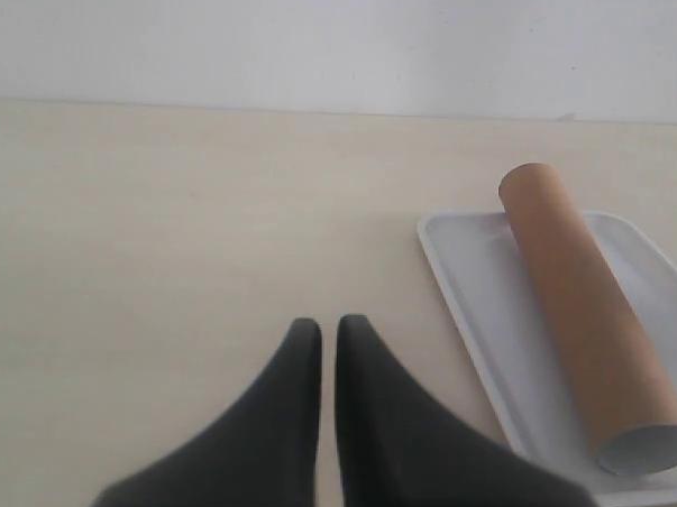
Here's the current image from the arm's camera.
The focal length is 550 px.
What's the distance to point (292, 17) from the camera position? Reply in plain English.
Seen from the camera, point (292, 17) lies at a depth of 59.6 centimetres.
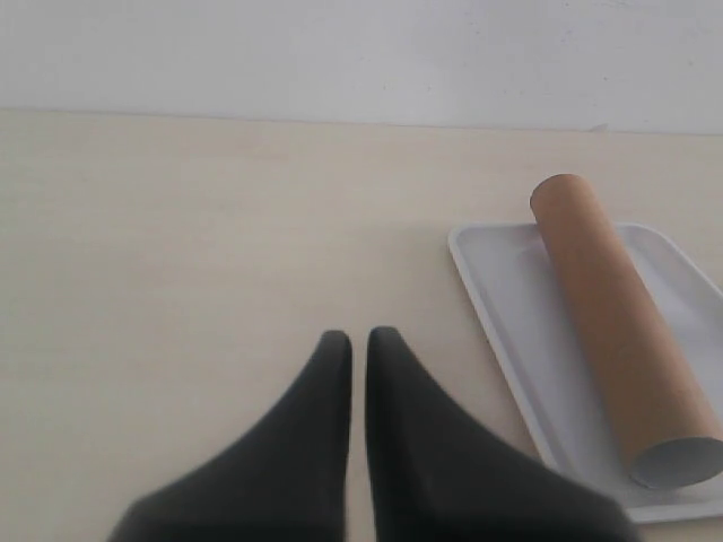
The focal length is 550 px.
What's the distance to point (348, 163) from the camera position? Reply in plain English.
Seen from the camera, point (348, 163) lies at a depth of 58.7 centimetres.
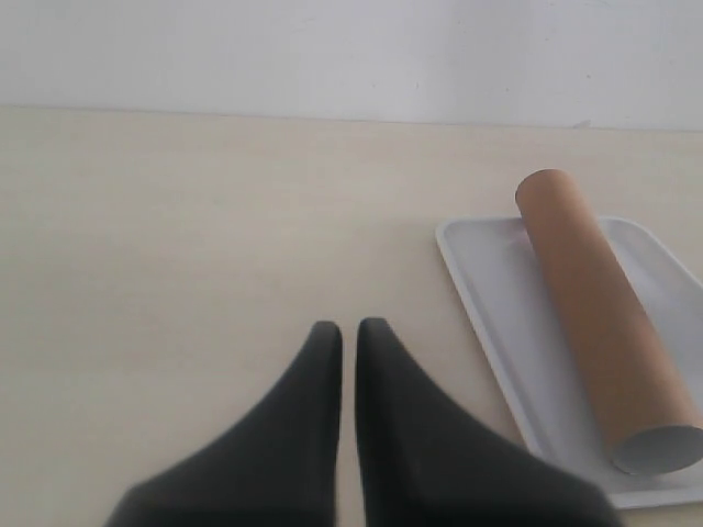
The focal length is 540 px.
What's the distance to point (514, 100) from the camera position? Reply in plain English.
Seen from the camera, point (514, 100) lies at a depth of 67.8 centimetres.
